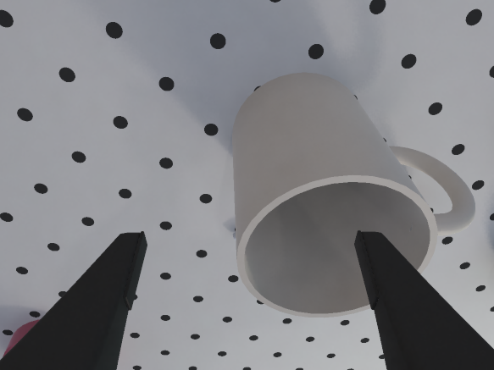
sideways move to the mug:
Right: 0.043 m
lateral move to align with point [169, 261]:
Left: 0.061 m
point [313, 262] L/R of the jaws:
Right
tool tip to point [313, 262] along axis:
0.050 m
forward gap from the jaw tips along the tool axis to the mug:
0.078 m
